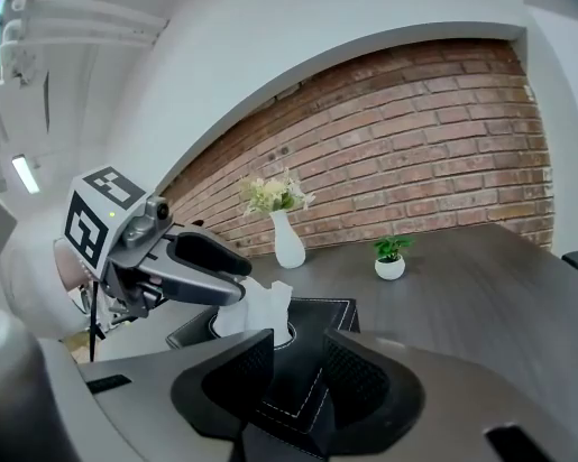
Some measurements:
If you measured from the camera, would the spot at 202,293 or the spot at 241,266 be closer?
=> the spot at 202,293
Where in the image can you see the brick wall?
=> 425,145
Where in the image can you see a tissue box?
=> 320,320
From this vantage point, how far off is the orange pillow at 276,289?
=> I can't answer that: there isn't an orange pillow in the photo.
